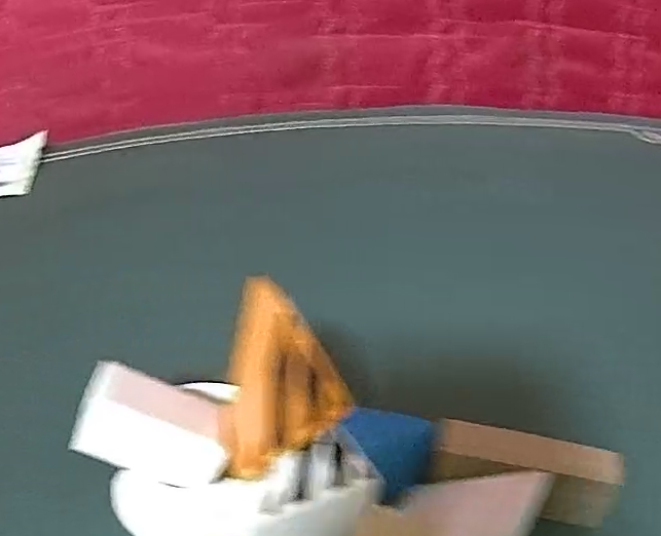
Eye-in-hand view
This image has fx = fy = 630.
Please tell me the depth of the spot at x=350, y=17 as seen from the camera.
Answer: The spot at x=350, y=17 is at a depth of 545 mm.
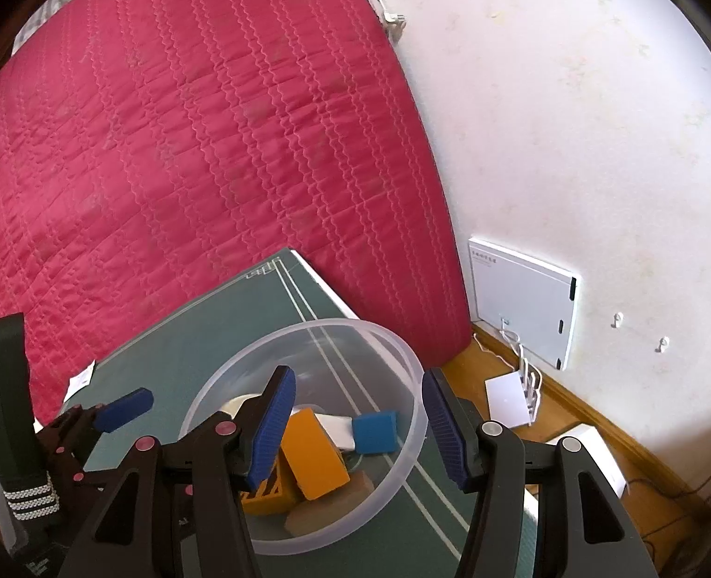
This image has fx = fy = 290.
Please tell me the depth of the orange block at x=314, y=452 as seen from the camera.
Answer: The orange block at x=314, y=452 is at a depth of 156 mm.
